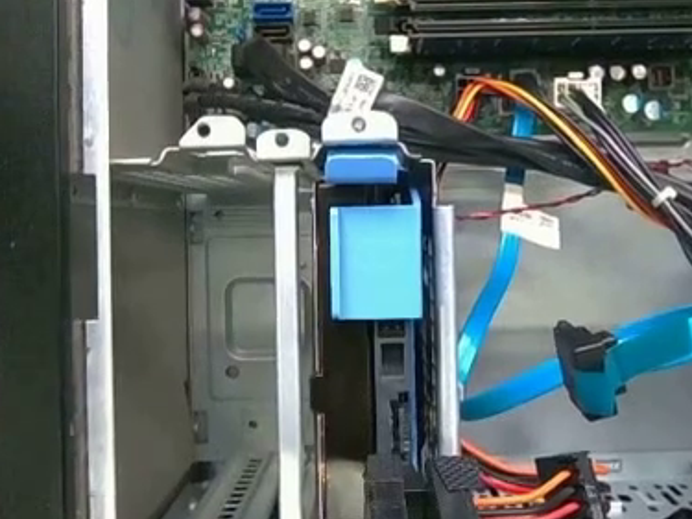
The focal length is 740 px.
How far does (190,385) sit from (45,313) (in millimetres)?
176

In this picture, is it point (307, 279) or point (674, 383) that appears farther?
point (674, 383)

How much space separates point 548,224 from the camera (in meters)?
0.263

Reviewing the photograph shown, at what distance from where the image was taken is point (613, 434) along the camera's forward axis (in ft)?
1.075

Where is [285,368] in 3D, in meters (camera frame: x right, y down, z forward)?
(-0.014, 0.025, 0.175)

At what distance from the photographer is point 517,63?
29.7cm

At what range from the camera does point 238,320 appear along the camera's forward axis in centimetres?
32.9

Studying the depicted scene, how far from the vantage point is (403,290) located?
0.170 m

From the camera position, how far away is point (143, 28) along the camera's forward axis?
241mm

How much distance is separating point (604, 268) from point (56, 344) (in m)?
0.243

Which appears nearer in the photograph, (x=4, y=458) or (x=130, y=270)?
(x=4, y=458)

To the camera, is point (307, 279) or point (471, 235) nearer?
point (307, 279)

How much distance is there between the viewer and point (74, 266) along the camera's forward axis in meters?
0.160

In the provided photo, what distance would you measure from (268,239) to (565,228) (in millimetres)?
132

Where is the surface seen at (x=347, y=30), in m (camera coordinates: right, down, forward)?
(0.001, -0.097, 0.305)

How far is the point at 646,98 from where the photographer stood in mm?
300

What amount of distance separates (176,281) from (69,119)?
0.157 m

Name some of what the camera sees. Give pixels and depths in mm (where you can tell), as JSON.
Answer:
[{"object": "disk", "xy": [375, 292], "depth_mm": 170}, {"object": "blue flat cable", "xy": [615, 355]}, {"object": "grey metal cage", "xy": [237, 313], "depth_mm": 329}]
